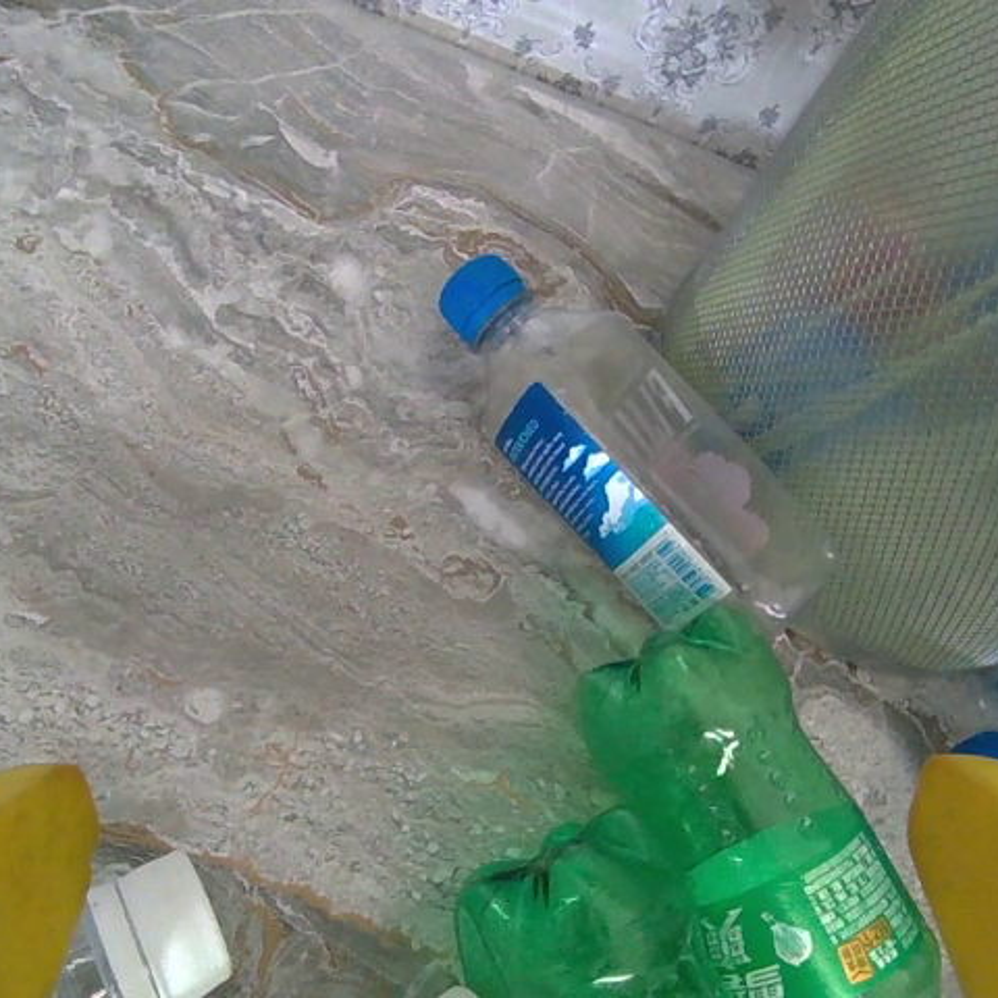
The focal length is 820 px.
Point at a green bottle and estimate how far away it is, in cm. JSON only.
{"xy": [585, 920], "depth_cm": 18.8}
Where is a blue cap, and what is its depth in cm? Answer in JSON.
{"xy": [483, 285], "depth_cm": 28.4}
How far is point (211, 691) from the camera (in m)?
0.232
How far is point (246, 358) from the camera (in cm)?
28.7
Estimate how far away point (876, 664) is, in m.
0.317
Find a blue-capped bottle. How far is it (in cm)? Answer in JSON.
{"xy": [589, 414], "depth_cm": 26.0}
